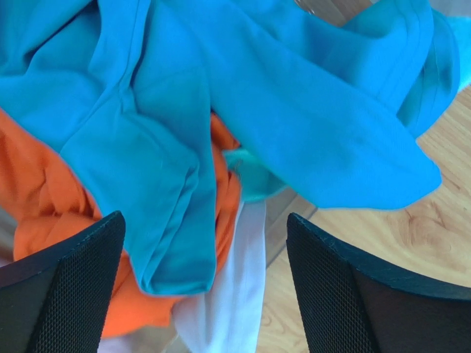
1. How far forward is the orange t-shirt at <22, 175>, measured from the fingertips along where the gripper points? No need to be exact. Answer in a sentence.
Along the tool axis, the orange t-shirt at <22, 175> sits beyond the tool tip by 3 inches.
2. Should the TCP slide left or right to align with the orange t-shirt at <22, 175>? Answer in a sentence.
Horizontally, the orange t-shirt at <22, 175> is offset from the gripper to the left.
